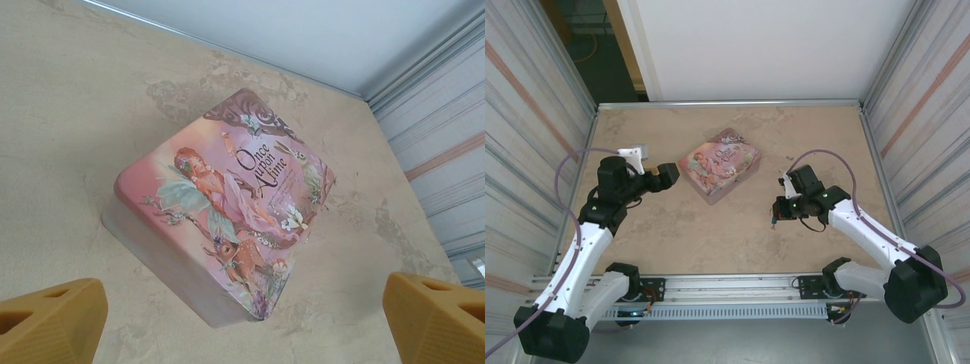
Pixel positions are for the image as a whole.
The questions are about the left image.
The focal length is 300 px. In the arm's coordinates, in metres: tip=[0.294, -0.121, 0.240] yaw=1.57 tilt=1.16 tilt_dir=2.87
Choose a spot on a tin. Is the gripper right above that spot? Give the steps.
Tin: at (227, 205)
Where the gripper would land: (100, 351)
Error right in the picture ≈ 0.071 m
Error up in the picture ≈ 0.123 m
Picture right, in the arm's axes = (cos(yaw), sin(yaw)) = (cos(1.57), sin(1.57)) = (0.001, 1.000)
Picture up, in the arm's axes = (-sin(yaw), cos(yaw)) = (-1.000, 0.001)
Move = error right · picture right + error up · picture up = 0.071 · (0.001, 1.000) + 0.123 · (-1.000, 0.001) = (-0.123, 0.071) m
Target = tip + move = (0.294, -0.121) + (-0.123, 0.071) = (0.171, -0.050) m
Length of the move = √((-0.123)² + 0.071²) = 0.142 m
Lined up (within 0.02 m)? 0.142 ≥ 0.02, so no
